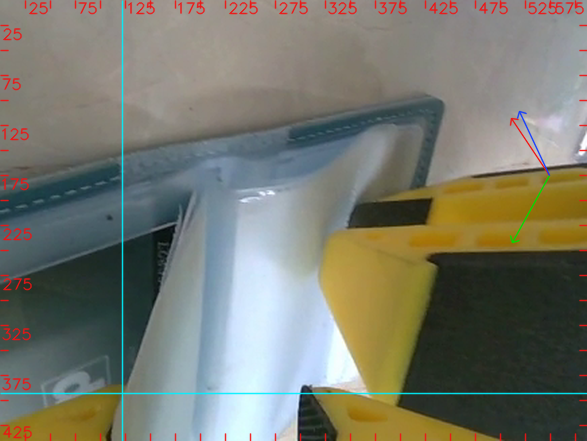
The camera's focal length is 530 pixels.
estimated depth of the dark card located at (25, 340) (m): 0.099
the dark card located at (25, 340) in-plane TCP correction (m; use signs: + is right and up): -0.037, +0.007
